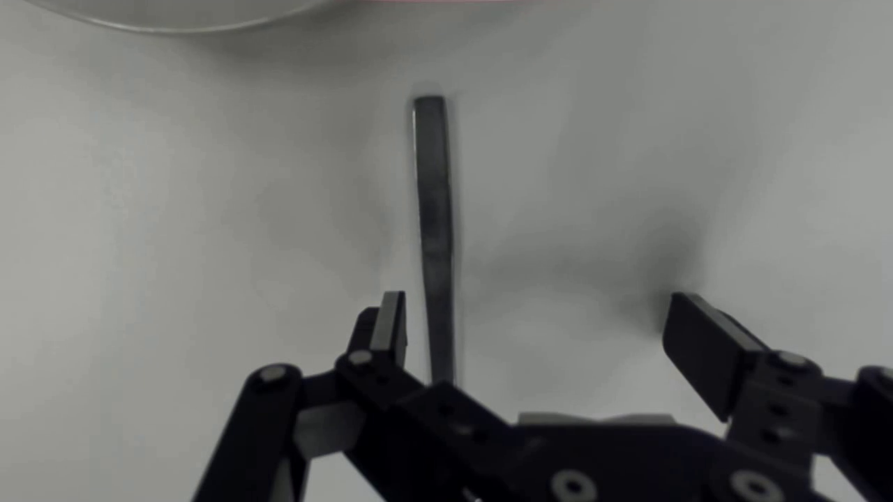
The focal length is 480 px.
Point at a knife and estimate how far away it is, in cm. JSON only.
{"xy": [434, 208], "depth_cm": 15.8}
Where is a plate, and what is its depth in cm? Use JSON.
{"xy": [174, 26], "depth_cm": 13.1}
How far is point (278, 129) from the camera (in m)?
0.160
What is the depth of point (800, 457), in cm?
7.8
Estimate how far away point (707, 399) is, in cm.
13.5
